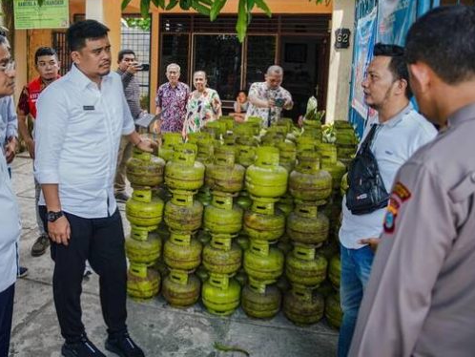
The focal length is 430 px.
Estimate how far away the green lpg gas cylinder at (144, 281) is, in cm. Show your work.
Opposite edges: (143, 263), (143, 299)
Physical size ≈ 28.5 cm
Size in pixels = 299 - 263 = 36 px
Distance from the camera = focal length * physical size / size in pixels = 430 * 28.5 / 36 = 340.4 cm
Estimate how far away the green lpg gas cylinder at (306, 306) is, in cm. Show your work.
Opposite edges: (282, 306), (324, 306)
Physical size ≈ 31.0 cm
Size in pixels = 324 - 282 = 42 px
Distance from the camera = focal length * physical size / size in pixels = 430 * 31.0 / 42 = 317.4 cm
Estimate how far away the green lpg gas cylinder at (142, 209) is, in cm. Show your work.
Opposite edges: (148, 188), (148, 229)
Physical size ≈ 32.1 cm
Size in pixels = 229 - 188 = 41 px
Distance from the camera = focal length * physical size / size in pixels = 430 * 32.1 / 41 = 336.7 cm
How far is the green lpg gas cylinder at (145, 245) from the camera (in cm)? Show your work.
Opposite edges: (143, 227), (143, 263)
Physical size ≈ 28.6 cm
Size in pixels = 263 - 227 = 36 px
Distance from the camera = focal length * physical size / size in pixels = 430 * 28.6 / 36 = 341.6 cm
